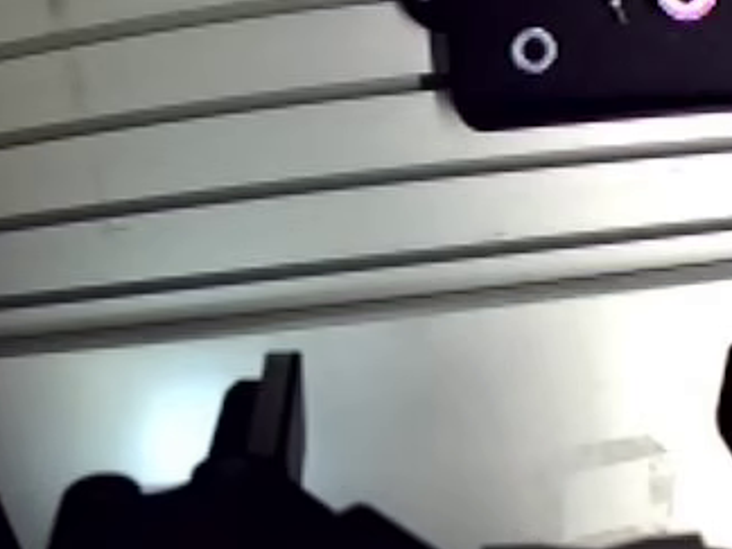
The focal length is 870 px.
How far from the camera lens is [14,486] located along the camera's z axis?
1.784 ft

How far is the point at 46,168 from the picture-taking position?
46.5cm

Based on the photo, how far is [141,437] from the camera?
528 millimetres

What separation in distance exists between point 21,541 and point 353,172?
355 mm

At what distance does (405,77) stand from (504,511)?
0.295 metres

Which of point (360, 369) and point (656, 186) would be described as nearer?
point (656, 186)

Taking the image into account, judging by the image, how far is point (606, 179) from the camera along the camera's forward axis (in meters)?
0.476

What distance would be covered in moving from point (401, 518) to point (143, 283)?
0.229 m

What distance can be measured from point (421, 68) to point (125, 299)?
0.714ft

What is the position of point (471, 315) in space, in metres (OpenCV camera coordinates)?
(0.061, 0.023, 0.500)

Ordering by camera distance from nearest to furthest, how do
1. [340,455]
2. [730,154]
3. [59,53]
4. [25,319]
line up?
[59,53] → [730,154] → [25,319] → [340,455]

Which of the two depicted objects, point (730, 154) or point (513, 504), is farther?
point (513, 504)

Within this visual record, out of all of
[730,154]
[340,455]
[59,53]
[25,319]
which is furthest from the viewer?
[340,455]

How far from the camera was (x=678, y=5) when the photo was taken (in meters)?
0.420

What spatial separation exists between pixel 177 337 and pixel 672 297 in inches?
11.61

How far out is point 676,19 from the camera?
1.421 feet

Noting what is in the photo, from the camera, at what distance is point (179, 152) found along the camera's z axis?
1.521 ft

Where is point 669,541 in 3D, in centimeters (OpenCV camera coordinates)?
(22.0, 19.3, 58.1)

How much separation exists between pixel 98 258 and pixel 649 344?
0.335m

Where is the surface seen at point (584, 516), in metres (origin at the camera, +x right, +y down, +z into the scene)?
(0.150, 0.166, 0.567)

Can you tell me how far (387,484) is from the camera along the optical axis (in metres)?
0.549

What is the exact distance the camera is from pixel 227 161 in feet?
1.531

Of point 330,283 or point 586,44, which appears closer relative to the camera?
point 586,44
